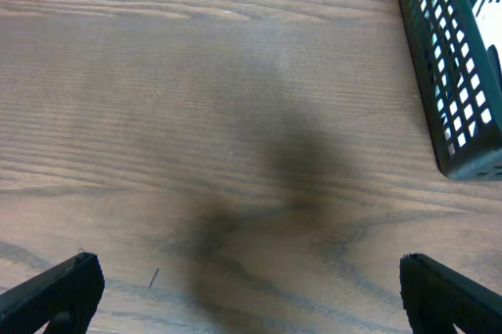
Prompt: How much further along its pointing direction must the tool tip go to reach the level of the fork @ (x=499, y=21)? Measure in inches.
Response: Approx. 9.5 inches.

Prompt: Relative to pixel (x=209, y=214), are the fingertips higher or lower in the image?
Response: Lower.

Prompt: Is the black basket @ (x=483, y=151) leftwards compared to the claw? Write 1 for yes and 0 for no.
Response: 0

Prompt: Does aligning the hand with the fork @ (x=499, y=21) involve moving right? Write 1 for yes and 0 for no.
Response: 1

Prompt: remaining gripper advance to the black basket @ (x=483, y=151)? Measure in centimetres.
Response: Approx. 10.1 centimetres.

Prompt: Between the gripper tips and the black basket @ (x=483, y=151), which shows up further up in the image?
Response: The black basket @ (x=483, y=151).

